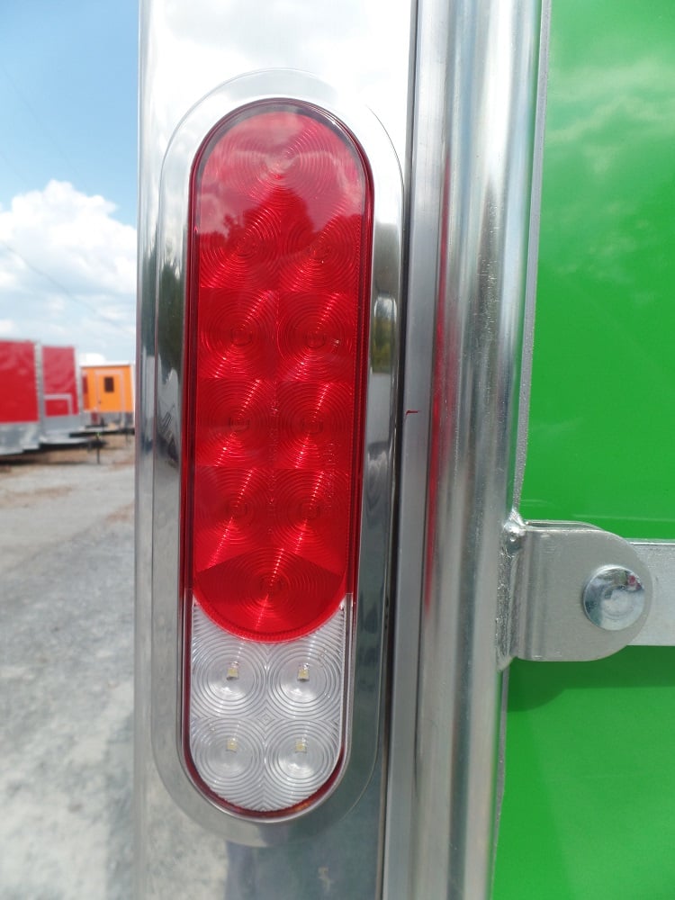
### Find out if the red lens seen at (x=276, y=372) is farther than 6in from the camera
yes

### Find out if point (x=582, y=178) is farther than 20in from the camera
no

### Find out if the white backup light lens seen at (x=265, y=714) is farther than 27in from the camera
no

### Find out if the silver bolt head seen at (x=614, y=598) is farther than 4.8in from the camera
yes

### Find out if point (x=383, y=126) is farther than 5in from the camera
yes

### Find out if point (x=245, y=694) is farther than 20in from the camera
no

